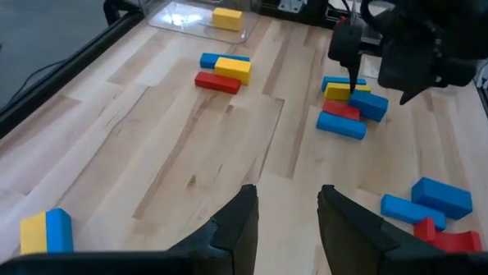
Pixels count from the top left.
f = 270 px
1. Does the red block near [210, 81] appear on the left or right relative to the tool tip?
left
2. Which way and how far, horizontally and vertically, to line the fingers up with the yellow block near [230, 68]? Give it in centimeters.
7.0 left, then 3.2 up
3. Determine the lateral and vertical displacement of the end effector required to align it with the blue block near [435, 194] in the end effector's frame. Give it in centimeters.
20.5 right, then 11.1 down
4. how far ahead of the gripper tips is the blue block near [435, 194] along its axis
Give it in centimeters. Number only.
20.0
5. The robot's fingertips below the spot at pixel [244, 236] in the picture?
no
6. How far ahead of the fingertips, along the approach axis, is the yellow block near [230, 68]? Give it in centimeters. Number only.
38.2
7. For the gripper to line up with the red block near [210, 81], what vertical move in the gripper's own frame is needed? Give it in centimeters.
1.1 up
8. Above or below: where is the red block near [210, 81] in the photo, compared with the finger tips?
above
